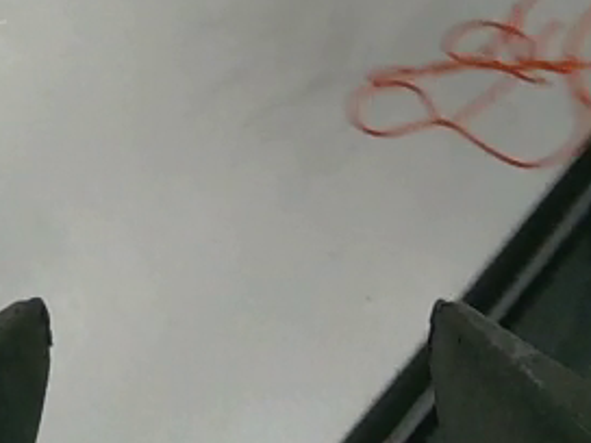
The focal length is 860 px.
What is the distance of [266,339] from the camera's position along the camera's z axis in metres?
0.35

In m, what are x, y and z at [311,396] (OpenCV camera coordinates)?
(0.007, 0.075, 0.369)

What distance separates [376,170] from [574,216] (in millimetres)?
158

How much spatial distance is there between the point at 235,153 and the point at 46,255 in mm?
88

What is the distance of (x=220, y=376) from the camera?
1.107 feet

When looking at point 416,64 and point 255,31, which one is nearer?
point 255,31

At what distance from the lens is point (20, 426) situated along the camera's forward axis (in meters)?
0.13

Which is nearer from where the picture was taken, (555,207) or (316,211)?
(316,211)

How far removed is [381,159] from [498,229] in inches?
3.64

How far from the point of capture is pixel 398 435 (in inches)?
16.06

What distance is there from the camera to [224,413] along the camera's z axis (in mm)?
340

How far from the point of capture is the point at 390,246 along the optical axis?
0.40 meters

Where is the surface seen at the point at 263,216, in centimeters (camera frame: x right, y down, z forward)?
(-1.3, -0.2, 34.9)

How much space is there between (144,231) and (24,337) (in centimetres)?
18.1

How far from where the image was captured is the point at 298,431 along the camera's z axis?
36.5cm

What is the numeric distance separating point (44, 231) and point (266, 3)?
0.13 m

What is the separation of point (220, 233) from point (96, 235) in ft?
0.18

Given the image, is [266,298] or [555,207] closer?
[266,298]

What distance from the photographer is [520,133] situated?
45.8 cm

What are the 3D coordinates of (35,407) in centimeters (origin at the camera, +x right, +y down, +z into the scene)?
(-4.4, 3.1, 14.1)

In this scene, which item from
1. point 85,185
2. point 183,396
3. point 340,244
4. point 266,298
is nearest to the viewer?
point 85,185

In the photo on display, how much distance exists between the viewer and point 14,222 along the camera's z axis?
0.922 feet

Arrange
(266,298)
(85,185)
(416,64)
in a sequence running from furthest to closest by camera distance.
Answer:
(416,64), (266,298), (85,185)
